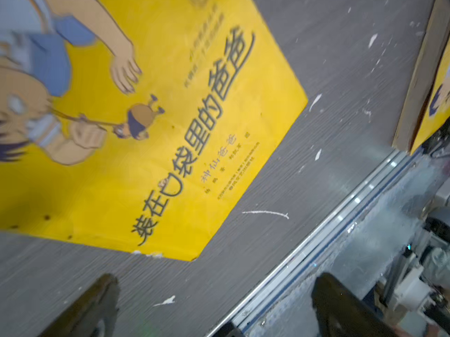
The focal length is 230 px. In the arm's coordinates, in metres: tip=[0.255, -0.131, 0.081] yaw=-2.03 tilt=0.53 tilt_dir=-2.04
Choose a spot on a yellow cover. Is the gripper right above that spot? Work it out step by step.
Yellow cover: pixel (89, 100)
Spot straight below the gripper: (161, 202)
Error right in the picture ≈ -0.026 m
Error up in the picture ≈ 0.063 m
Picture right, in the arm's axes = (cos(yaw), sin(yaw)) = (cos(-2.03), sin(-2.03)) = (-0.443, -0.896)
Picture up, in the arm's axes = (-sin(yaw), cos(yaw)) = (0.896, -0.443)
Move = error right × picture right + error up × picture up = -0.026 × (-0.443, -0.896) + 0.063 × (0.896, -0.443) = (0.068, -0.005) m
New position = tip + move = (0.255, -0.131) + (0.068, -0.005) = (0.323, -0.136) m
Length of the move = √(0.068² + (-0.005)²) = 0.068 m
Lined up (within 0.02 m)? 0.068 ≥ 0.02, so no
